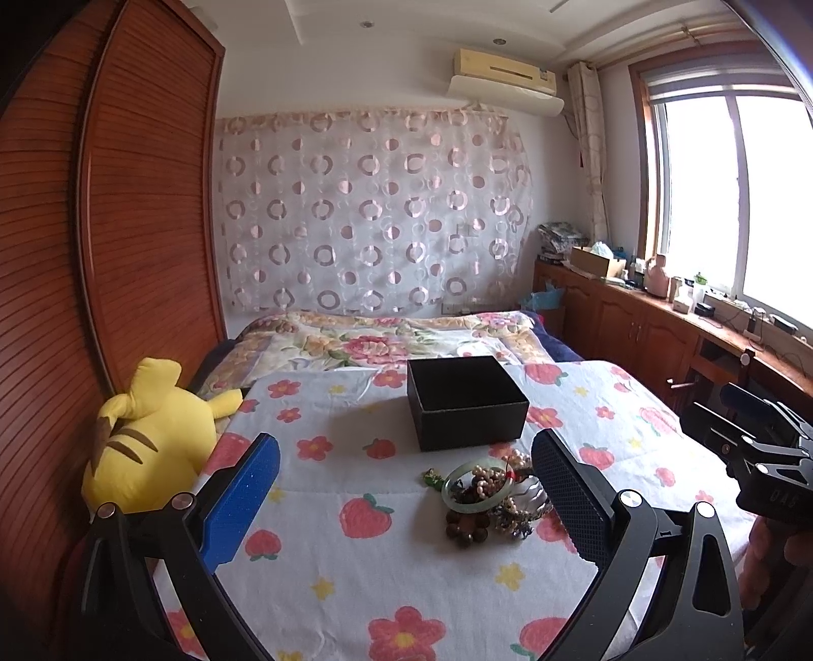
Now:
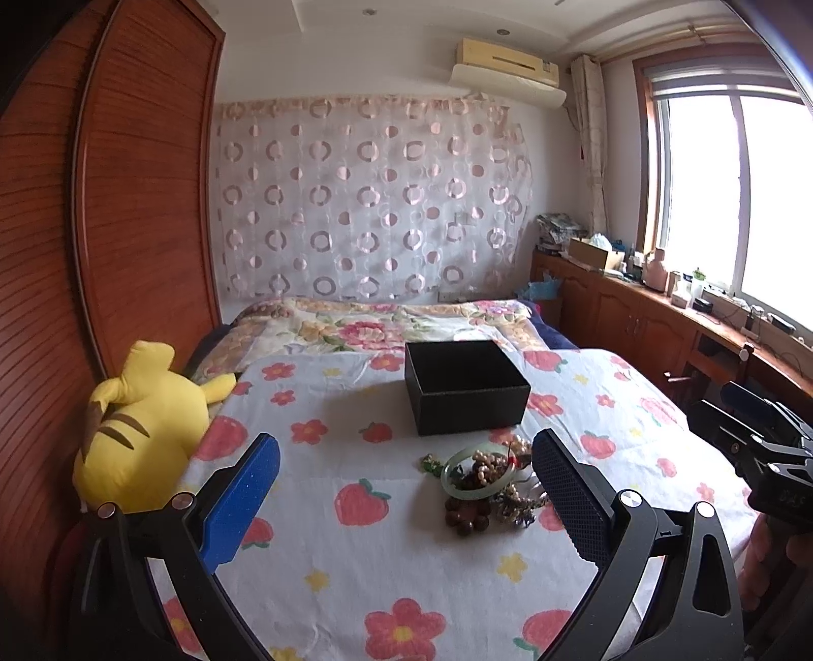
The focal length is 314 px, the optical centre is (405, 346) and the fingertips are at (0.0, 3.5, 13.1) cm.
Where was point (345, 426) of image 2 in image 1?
[349, 443]
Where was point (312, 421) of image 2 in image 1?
[317, 438]
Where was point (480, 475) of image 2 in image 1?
[479, 489]
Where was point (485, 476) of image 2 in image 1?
[483, 490]
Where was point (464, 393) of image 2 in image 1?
[463, 413]
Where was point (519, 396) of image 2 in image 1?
[518, 411]
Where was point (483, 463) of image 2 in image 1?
[482, 477]
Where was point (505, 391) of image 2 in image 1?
[504, 407]
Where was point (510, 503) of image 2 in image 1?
[508, 515]
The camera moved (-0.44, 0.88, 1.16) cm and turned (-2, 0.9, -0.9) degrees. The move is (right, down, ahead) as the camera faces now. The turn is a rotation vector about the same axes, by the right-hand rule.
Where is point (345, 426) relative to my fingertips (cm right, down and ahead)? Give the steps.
In image 1: (349, 443)
Lens distortion: small
With the camera's turn undone = (349, 443) rotated by (2, -0.9, 0.9) degrees = (343, 430)
Disparity in y = 430 - 426 = 4 px, too small to triangulate
Depth ~ 35.0 cm
Right of the camera ~ -7.0 cm
Down from the camera ~ 9.3 cm
Offset = (right, down, depth) - fingertips = (-7.0, 9.3, 35.0) - (0.0, 3.5, 13.1) = (-7.0, 5.8, 21.9) cm
Between the fingers? no
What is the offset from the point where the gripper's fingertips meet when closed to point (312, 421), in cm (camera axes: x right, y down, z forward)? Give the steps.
In image 1: (317, 438)
Lens distortion: small
With the camera's turn undone = (317, 438) rotated by (2, -0.9, 0.9) degrees = (311, 425)
Disparity in y = 425 - 421 = 4 px, too small to triangulate
Depth ~ 35.4 cm
Right of the camera ~ -11.1 cm
Down from the camera ~ 9.0 cm
Offset = (right, down, depth) - fingertips = (-11.1, 9.0, 35.4) - (0.0, 3.5, 13.1) = (-11.1, 5.5, 22.3) cm
Between the fingers? no
